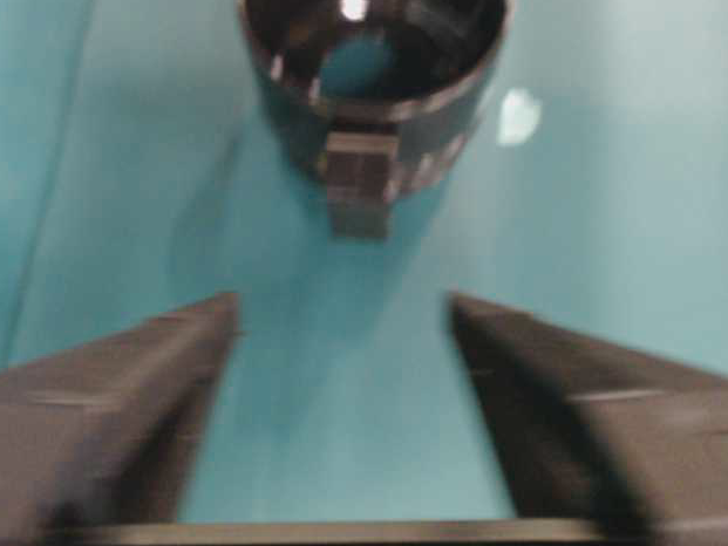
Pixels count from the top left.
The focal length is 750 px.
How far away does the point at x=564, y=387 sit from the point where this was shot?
10.8 centimeters.

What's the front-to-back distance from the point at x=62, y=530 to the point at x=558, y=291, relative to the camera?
14.0 centimeters.

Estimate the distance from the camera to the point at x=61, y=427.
9.1 centimeters.

